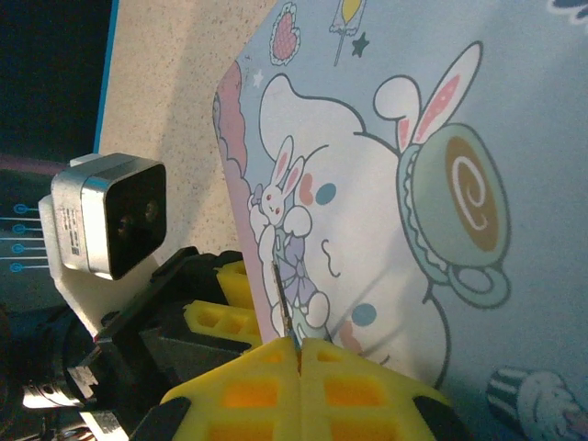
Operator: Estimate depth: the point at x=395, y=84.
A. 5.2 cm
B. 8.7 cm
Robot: B.
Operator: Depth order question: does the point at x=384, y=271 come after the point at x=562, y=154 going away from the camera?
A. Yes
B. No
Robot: A.
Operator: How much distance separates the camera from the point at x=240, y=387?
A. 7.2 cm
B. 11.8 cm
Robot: A.
